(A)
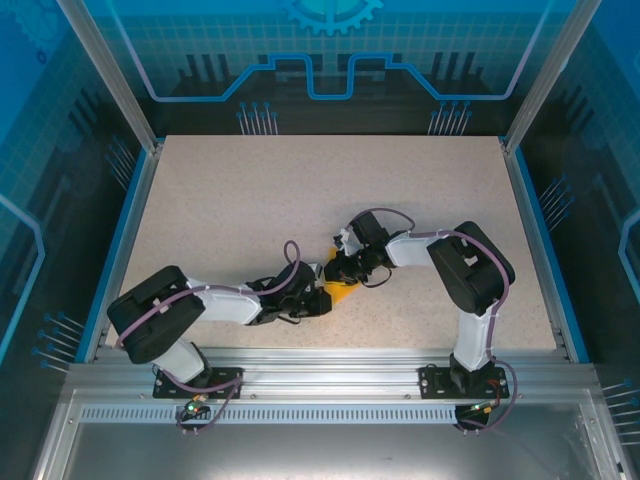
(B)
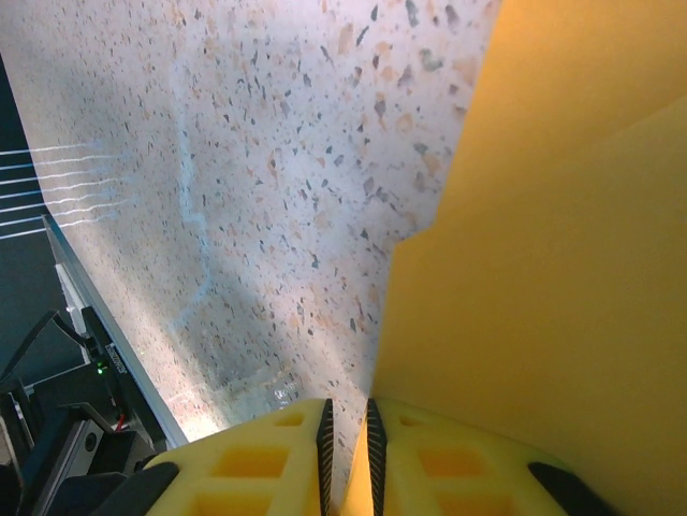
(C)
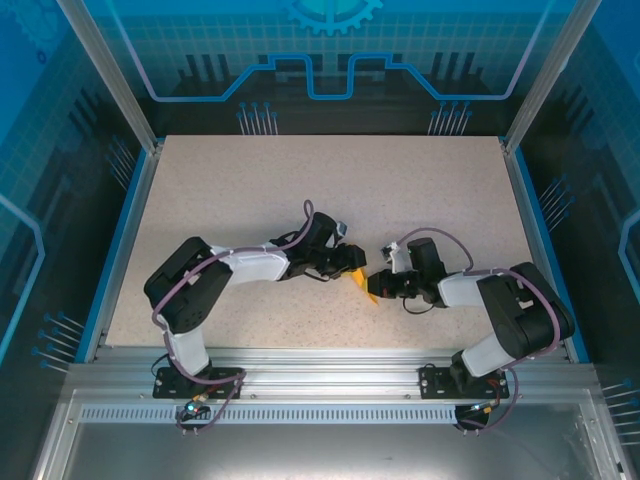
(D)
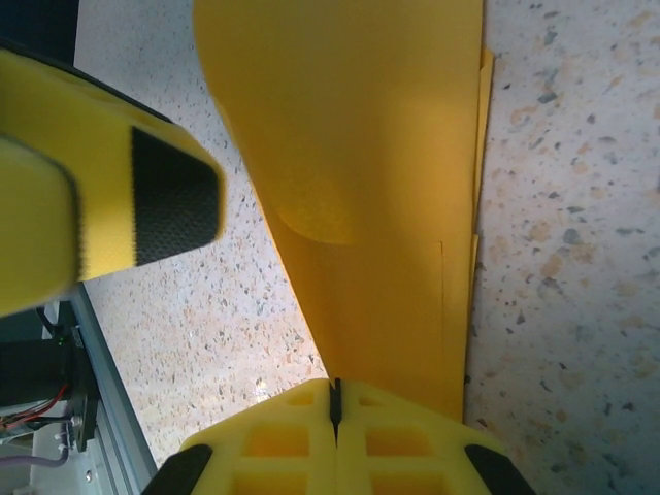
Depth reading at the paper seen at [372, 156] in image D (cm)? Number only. 10.5
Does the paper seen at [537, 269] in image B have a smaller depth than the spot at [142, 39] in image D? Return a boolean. true
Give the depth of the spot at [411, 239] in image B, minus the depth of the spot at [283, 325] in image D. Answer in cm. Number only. -7.2
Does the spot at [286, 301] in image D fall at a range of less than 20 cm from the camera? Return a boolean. true
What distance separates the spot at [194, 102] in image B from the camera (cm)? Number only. 12.4
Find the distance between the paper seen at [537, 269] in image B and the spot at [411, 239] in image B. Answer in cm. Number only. 2.2
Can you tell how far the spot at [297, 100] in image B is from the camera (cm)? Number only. 8.7
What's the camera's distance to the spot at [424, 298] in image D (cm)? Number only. 9.5
